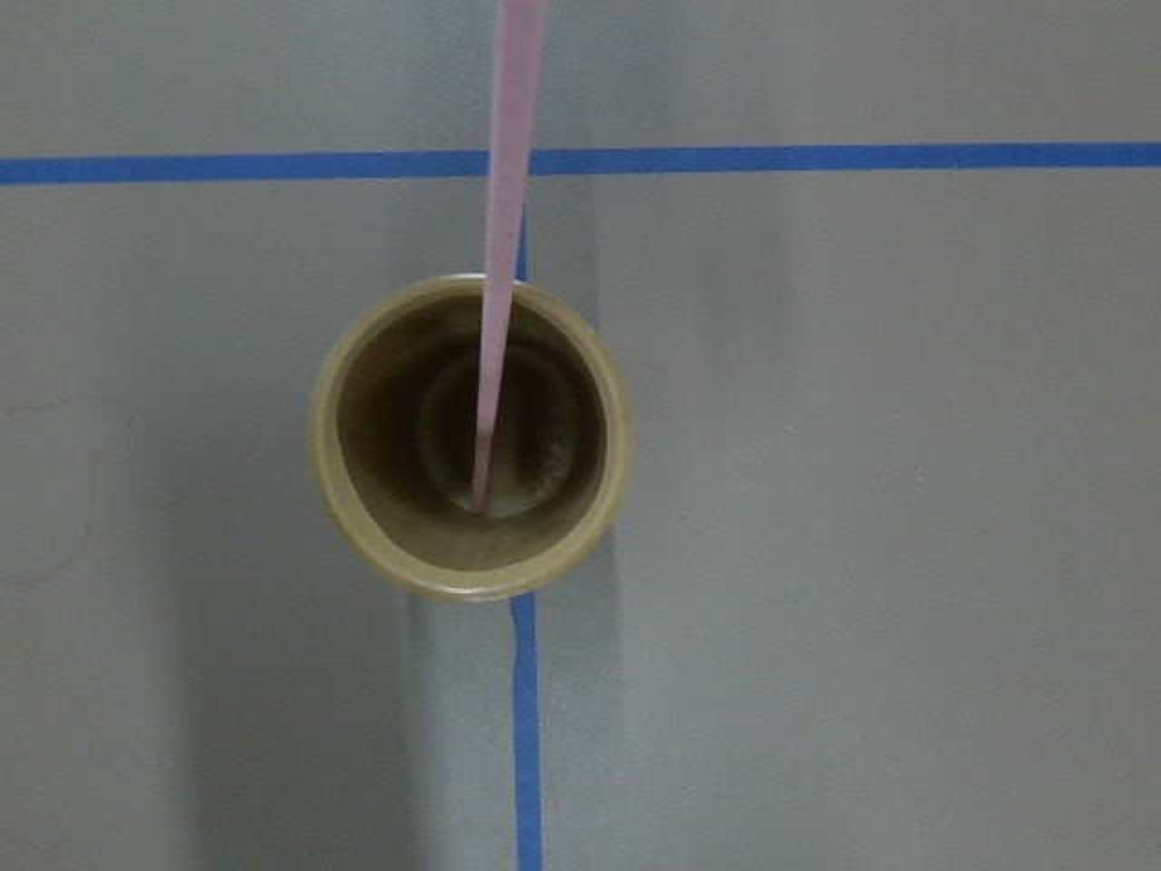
Q: Someone sees this photo reflected in a mirror. Which half, left or right, should they look at to find the tan cup?
Options: left | right
A: right
Q: Suppose you stand behind the camera facing the same way. Which shoulder, right or left, is the tan cup closer to?
Options: right | left
A: left
